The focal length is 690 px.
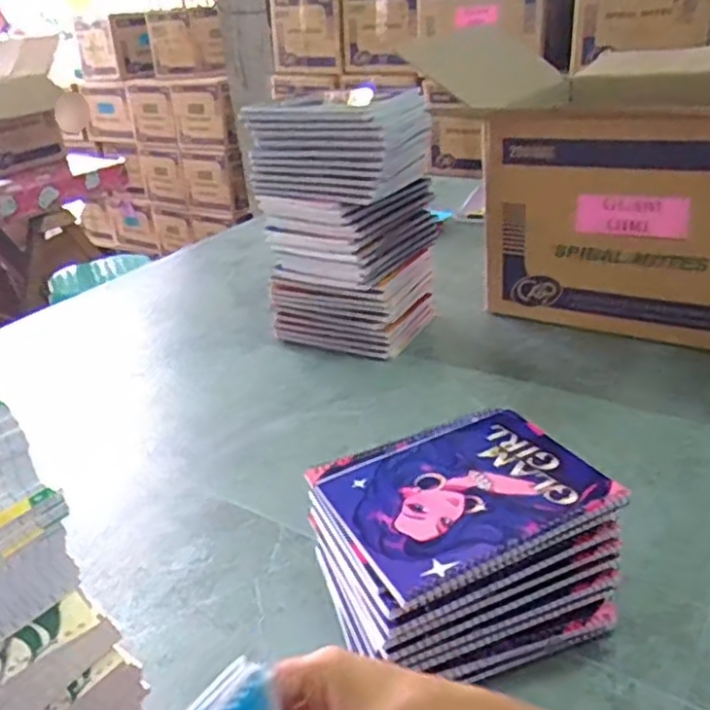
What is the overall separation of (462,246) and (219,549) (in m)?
0.883

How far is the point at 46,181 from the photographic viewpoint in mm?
2381

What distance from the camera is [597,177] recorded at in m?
0.896

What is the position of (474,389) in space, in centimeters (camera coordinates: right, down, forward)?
(15.4, 4.4, 88.5)

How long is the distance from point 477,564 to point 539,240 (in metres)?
0.619

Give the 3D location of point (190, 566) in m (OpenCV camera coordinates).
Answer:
(-0.159, 0.203, 0.661)

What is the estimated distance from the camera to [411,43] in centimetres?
237.6

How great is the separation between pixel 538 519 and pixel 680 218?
0.547 metres

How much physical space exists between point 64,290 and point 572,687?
84.71 inches

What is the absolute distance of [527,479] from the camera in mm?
549

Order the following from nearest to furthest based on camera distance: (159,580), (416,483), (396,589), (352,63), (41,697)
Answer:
(41,697) → (396,589) → (416,483) → (159,580) → (352,63)

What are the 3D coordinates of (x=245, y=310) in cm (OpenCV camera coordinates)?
(-18.6, -7.5, 117.0)

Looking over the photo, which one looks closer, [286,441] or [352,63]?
[286,441]

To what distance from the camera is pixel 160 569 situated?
2.155 ft

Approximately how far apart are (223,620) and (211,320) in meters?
0.674

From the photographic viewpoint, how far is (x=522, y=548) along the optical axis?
19.00 inches

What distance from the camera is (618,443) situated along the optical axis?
765mm

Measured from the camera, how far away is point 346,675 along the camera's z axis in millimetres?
369

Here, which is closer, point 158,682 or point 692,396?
point 158,682

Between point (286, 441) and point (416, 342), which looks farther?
point (416, 342)

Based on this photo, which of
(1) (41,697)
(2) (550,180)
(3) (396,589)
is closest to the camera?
(1) (41,697)

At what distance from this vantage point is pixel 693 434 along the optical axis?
2.513ft

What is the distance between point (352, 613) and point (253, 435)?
380 mm
